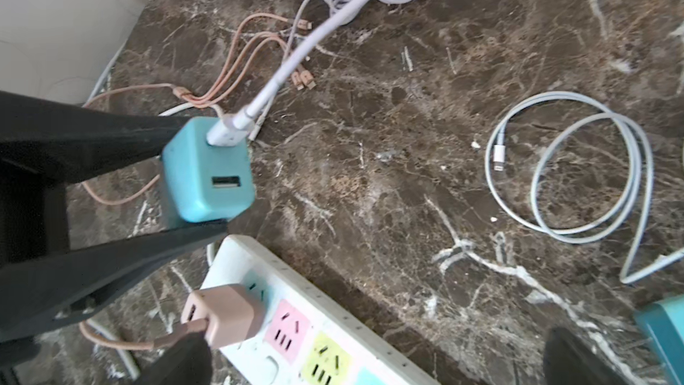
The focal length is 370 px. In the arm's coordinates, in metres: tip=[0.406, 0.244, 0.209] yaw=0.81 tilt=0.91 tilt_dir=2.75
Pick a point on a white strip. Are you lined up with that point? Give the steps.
White strip: at (251, 269)
Where the gripper would land if lowered vertically: (488, 310)
Error right in the picture ≈ -0.192 m
Error up in the picture ≈ 0.029 m
Picture right, in the arm's axes = (cos(yaw), sin(yaw)) = (cos(0.81), sin(0.81)) = (0.689, 0.724)
Picture up, in the arm's axes = (-sin(yaw), cos(yaw)) = (-0.724, 0.689)
Move = error right · picture right + error up · picture up = -0.192 · (0.689, 0.724) + 0.029 · (-0.724, 0.689) = (-0.153, -0.119) m
Target = tip + move = (0.406, 0.244) + (-0.153, -0.119) = (0.253, 0.125) m
Length of the move = √((-0.153)² + (-0.119)²) = 0.194 m
Lined up (within 0.02 m)? 0.194 ≥ 0.02, so no
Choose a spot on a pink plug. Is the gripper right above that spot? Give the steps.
Pink plug: at (223, 314)
Where the gripper would land if lowered vertically: (488, 310)
Error right in the picture ≈ -0.178 m
Error up in the picture ≈ -0.002 m
Picture right, in the arm's axes = (cos(yaw), sin(yaw)) = (cos(0.81), sin(0.81)) = (0.689, 0.724)
Picture up, in the arm's axes = (-sin(yaw), cos(yaw)) = (-0.724, 0.689)
Move = error right · picture right + error up · picture up = -0.178 · (0.689, 0.724) + (-0.002) · (-0.724, 0.689) = (-0.121, -0.130) m
Target = tip + move = (0.406, 0.244) + (-0.121, -0.130) = (0.285, 0.114) m
Length of the move = √((-0.121)² + (-0.130)²) = 0.178 m
Lined up (within 0.02 m)? 0.178 ≥ 0.02, so no
